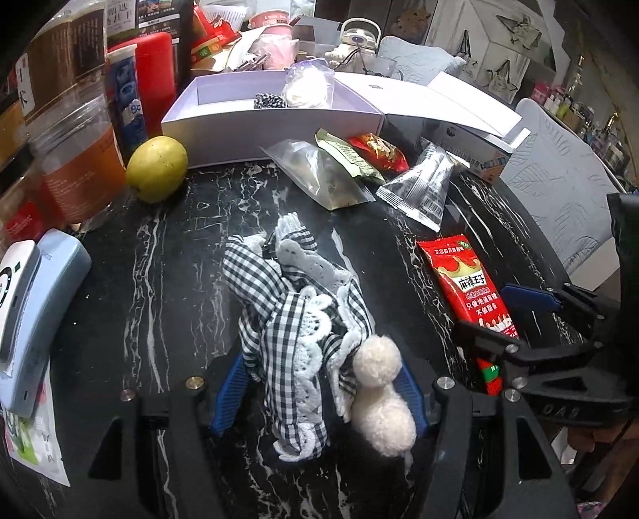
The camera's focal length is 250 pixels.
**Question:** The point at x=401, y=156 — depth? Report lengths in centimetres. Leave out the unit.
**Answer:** 23.1

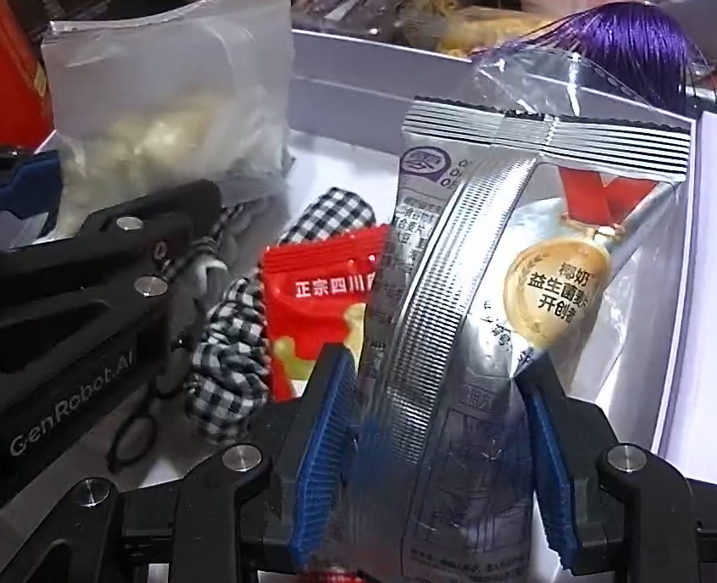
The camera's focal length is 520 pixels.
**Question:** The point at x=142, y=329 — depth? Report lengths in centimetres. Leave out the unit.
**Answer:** 9.3

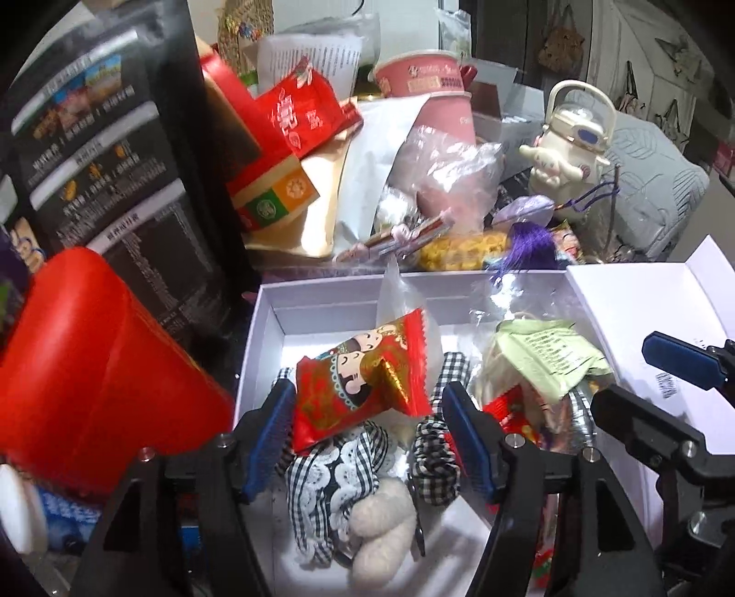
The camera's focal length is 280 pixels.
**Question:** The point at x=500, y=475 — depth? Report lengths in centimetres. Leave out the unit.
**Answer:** 6.3

